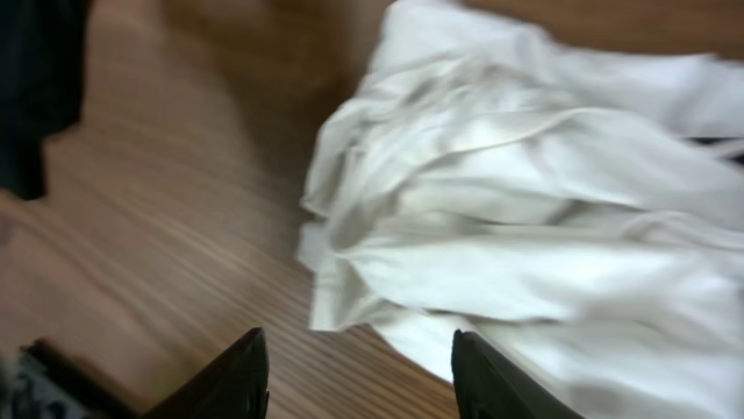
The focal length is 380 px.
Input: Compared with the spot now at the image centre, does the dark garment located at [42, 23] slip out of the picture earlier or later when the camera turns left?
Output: later
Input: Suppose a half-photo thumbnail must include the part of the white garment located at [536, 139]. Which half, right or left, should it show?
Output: right
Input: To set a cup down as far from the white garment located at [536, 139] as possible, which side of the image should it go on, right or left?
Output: left
